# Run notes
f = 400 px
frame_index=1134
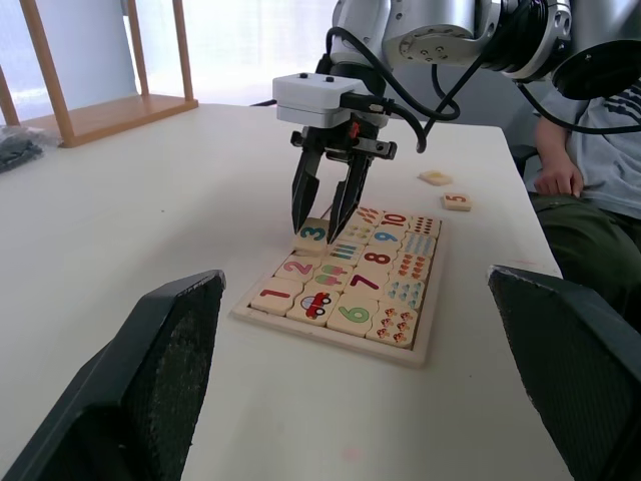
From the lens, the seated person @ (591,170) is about 92 cm away.
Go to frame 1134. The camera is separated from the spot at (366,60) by 30 cm.
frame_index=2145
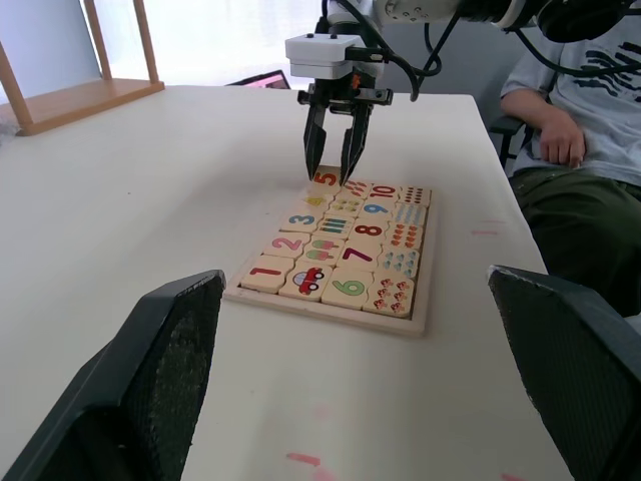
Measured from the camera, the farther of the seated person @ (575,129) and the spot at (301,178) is the seated person @ (575,129).
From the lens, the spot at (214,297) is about 9 cm away.
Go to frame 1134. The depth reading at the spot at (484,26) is 30 cm.
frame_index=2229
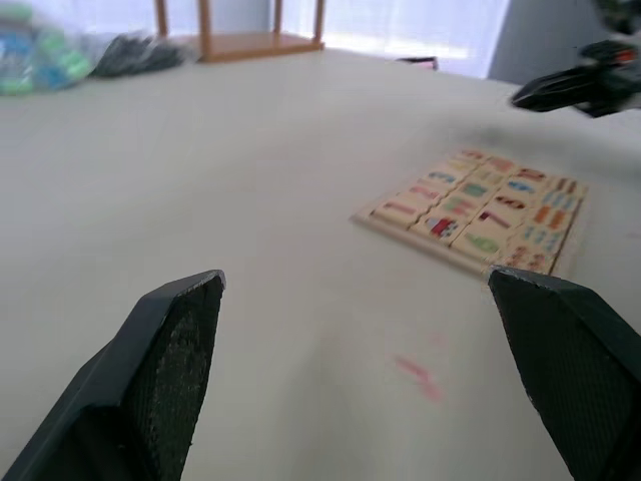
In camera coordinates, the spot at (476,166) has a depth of 36 cm.
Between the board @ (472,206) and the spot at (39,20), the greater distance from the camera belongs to the spot at (39,20).
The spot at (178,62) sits 59 cm from the camera.
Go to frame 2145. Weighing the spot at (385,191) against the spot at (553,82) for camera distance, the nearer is the spot at (385,191).
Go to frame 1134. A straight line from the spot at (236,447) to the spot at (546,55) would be 35 cm long.
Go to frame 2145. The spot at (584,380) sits 7 cm from the camera.
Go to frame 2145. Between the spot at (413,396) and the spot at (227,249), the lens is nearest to the spot at (413,396).
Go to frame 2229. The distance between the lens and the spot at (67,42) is 47 cm.
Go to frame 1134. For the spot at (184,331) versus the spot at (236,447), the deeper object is the spot at (236,447).
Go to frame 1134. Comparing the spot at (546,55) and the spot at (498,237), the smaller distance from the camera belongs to the spot at (546,55).
